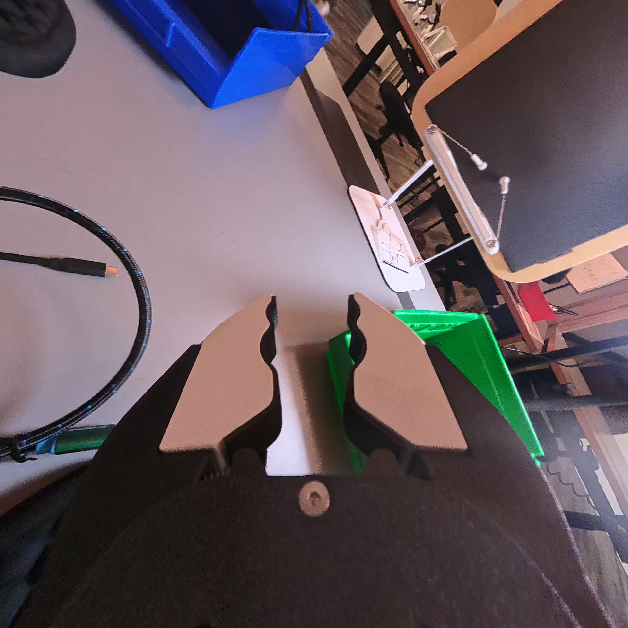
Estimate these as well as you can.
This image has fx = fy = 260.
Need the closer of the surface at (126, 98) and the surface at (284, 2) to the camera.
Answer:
The surface at (126, 98) sits closer.
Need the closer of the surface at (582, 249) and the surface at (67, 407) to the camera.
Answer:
The surface at (67, 407) sits closer.
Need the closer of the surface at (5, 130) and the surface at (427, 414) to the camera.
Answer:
The surface at (427, 414) sits closer.
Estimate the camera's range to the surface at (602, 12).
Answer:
Around 12.4 inches.
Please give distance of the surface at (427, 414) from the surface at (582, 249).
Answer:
That's roughly 17.9 inches.
